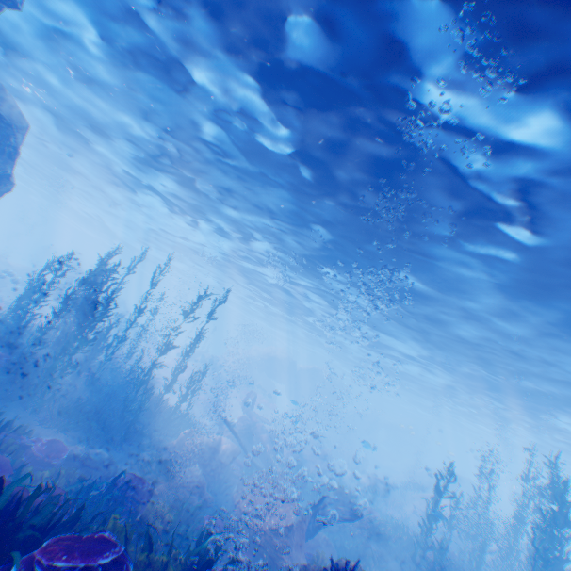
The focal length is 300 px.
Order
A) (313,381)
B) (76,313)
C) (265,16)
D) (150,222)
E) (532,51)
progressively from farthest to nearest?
(313,381) > (150,222) > (76,313) > (265,16) > (532,51)

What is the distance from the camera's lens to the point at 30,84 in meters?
16.1

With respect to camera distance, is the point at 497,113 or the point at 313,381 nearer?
the point at 497,113

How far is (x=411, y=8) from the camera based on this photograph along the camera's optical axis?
5.83m

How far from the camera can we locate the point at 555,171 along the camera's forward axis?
23.6ft

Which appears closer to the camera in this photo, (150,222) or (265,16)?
(265,16)

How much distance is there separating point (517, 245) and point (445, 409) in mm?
40947

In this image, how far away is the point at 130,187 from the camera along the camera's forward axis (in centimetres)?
2331

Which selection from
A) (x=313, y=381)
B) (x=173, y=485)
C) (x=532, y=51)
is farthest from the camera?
(x=313, y=381)

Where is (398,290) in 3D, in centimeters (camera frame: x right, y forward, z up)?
(616, 1667, -30)

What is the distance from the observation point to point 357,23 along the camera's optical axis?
21.2ft

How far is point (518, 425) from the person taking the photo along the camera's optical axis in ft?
99.6

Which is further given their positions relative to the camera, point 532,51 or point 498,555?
point 498,555

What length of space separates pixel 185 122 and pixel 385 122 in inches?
329

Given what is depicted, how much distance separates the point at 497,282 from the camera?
11.9 meters

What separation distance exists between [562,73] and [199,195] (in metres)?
16.3

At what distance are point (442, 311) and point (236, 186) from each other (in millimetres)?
12648

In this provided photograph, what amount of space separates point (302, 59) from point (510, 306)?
12322 millimetres

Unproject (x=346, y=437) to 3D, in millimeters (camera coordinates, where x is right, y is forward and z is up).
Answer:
(8482, 42076, -21415)

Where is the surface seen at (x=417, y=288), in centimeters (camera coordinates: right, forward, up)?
(669, 1539, -19)

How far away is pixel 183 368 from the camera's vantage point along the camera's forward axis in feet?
51.9

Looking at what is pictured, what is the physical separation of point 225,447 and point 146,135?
51.0 ft

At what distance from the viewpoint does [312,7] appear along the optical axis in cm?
660
